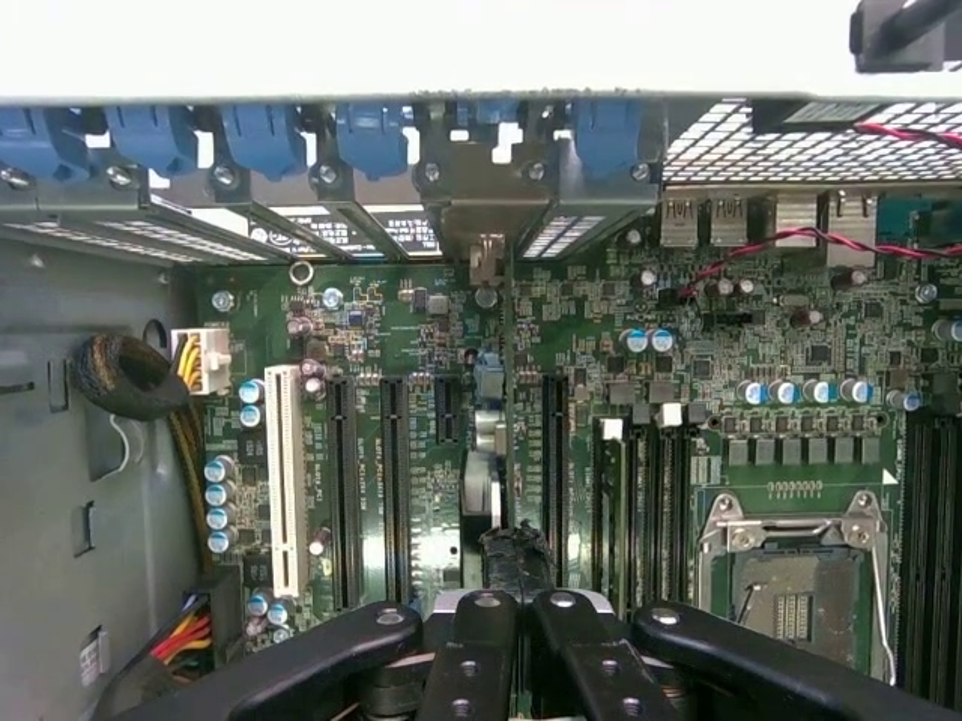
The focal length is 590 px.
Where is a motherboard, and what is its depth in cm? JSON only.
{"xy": [699, 439], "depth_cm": 22.9}
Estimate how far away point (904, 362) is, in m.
0.229
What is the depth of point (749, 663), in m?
0.081
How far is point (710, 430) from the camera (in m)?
0.230
